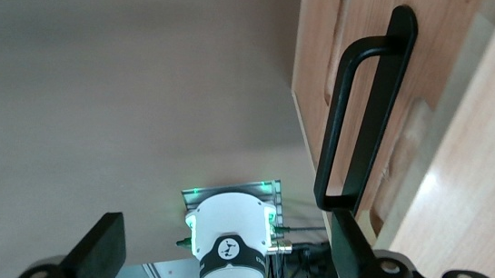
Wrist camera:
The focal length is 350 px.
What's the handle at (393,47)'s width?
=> Looks like 3.9cm.
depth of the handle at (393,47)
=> Around 21.1cm.
